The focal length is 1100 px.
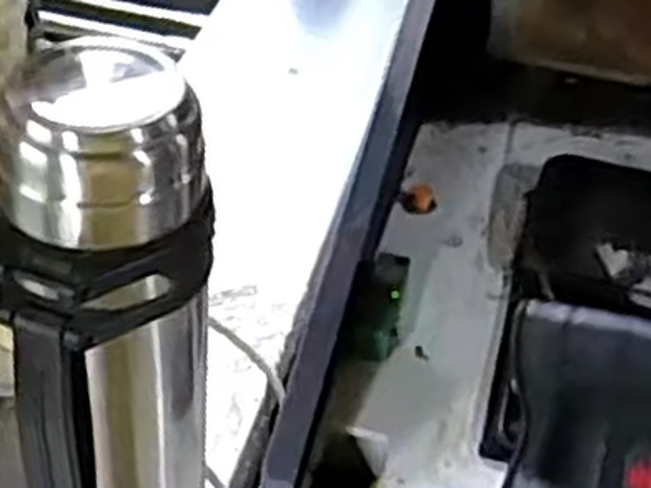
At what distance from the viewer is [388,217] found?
0.864 metres

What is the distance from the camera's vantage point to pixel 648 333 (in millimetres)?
543

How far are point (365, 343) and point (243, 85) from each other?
611 mm

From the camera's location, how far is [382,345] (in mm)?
747

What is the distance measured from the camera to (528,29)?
848mm

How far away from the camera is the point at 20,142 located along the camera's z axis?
0.504m

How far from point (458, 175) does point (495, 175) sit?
0.032 meters

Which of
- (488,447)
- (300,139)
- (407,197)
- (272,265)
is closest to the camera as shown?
(488,447)

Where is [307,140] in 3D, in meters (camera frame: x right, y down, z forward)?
(-0.020, -0.112, 1.198)

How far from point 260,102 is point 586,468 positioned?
775 millimetres

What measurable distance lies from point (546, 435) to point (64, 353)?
25.7 cm

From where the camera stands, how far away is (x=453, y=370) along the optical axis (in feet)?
2.444

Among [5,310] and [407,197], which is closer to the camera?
[5,310]

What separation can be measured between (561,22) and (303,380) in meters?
0.352

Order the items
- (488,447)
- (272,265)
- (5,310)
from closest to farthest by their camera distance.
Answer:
(5,310)
(488,447)
(272,265)

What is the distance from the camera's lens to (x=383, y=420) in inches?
28.09

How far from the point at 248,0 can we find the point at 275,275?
52.7cm

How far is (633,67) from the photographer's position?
88.5 centimetres

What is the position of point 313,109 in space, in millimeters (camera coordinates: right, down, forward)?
(-14, -151, 1243)

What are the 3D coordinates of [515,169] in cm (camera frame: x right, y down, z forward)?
(15.7, -6.2, 92.7)

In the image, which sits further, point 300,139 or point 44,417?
point 300,139

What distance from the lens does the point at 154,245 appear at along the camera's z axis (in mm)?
543

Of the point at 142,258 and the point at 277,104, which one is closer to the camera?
the point at 142,258
